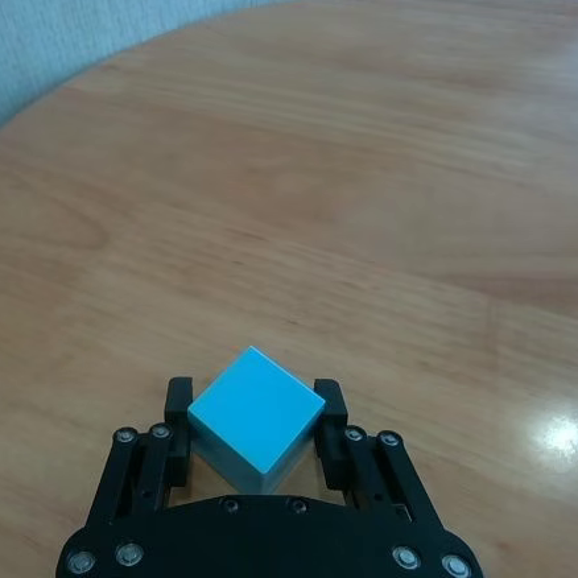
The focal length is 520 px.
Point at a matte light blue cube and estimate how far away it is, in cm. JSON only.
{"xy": [255, 416], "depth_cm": 15.4}
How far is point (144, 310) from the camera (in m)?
0.218
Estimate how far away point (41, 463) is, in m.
0.178
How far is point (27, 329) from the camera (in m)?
0.215
